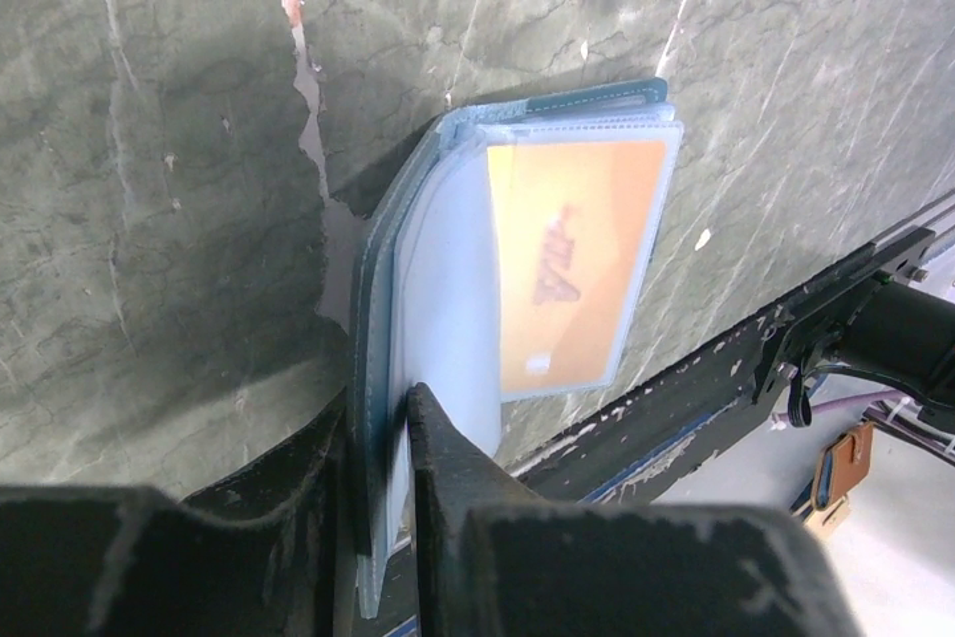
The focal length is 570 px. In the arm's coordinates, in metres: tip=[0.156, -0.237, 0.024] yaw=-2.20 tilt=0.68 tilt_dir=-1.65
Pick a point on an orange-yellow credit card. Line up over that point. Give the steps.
Orange-yellow credit card: at (574, 191)
Where the gripper would land: (348, 350)
Offset right in the picture: about 0.064 m
Offset up in the picture: about 0.041 m
Picture right, in the arm's axes = (cos(yaw), sin(yaw)) = (cos(-2.20), sin(-2.20)) = (-0.589, -0.808)
Picture up, in the arm's axes = (-sin(yaw), cos(yaw)) = (0.808, -0.589)
Move = offset right * picture right + offset up * picture up = 0.064 * (-0.589, -0.808) + 0.041 * (0.808, -0.589) = (-0.005, -0.076) m
Goal = tip + move = (0.156, -0.237) + (-0.005, -0.076) = (0.151, -0.313) m
Length of the move = sqrt((-0.005)^2 + (-0.076)^2) = 0.076 m
Lined up before moving (within 0.02 m)? 0.076 >= 0.02, so no
